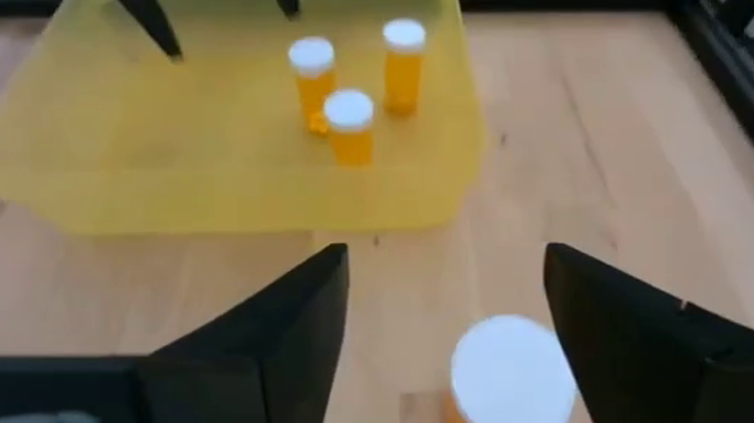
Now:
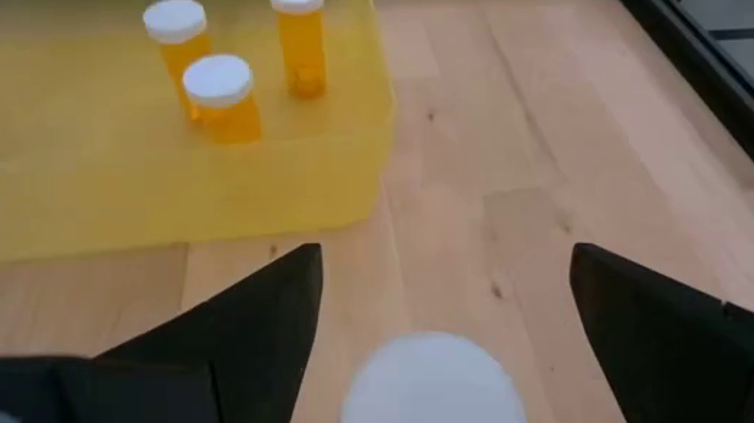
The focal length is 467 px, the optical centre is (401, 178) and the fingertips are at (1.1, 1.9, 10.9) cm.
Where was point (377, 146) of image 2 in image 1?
[470, 173]
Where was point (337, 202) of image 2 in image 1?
[429, 210]
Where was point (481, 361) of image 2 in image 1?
[546, 342]
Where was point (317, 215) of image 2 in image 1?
[409, 218]
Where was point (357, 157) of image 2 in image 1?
[453, 180]
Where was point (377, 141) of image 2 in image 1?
[471, 170]
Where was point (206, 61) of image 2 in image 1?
[336, 96]
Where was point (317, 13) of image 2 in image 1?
[419, 55]
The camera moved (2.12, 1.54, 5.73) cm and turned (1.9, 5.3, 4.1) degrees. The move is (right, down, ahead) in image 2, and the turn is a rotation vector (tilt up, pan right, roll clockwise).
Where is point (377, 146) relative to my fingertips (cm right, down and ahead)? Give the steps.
Match in image 1: (470, 173)
Lens distortion: small
Corrected for the turn = (470, 173) rotated by (-1.9, -5.3, -4.1) degrees = (426, 185)
Shift in x = 426 − 377 = 49 px
Pixels from centre = 426 − 401 = 25 px
Depth = (focal length × move right − pixels from centre × move ahead) / shift = (467 × 2.12 − 25 × 5.73) / 49 = (990.04 − 143.25) / 49 = 846.79 / 49 = 17.3 cm
Right of the camera = (x − centre x) × depth / focal length = (377 − 401) × 17.3 / 467 = -0.9 cm
Down from the camera = (y − centre y) × depth / focal length = (146 − 178) × 17.3 / 467 = -1.2 cm
From the fingertips = (right, down, depth) − fingertips = (-0.9, -1.2, 17.3) − (1.1, 1.9, 10.9) = (-2.0, -3.1, 6.4) cm
Between the fingers? no
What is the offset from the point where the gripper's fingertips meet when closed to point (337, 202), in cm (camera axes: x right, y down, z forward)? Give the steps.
Match in image 1: (429, 210)
Lens distortion: small
Corrected for the turn = (429, 210) rotated by (-1.9, -5.3, -4.1) degrees = (389, 225)
Shift in x = 389 − 337 = 52 px
Pixels from centre = 389 − 401 = -12 px
Depth = (focal length × move right − pixels from centre × move ahead) / shift = (467 × 2.12 − (-12) × 5.73) / 52 = (990.04 − (-68.76)) / 52 = 1058.8 / 52 = 20.4 cm
Right of the camera = (x − centre x) × depth / focal length = (337 − 401) × 20.4 / 467 = -2.8 cm
Down from the camera = (y − centre y) × depth / focal length = (202 − 178) × 20.4 / 467 = 1.0 cm
From the fingertips = (right, down, depth) − fingertips = (-2.8, 1.0, 20.4) − (1.1, 1.9, 10.9) = (-3.9, -0.9, 9.5) cm
Between the fingers? no
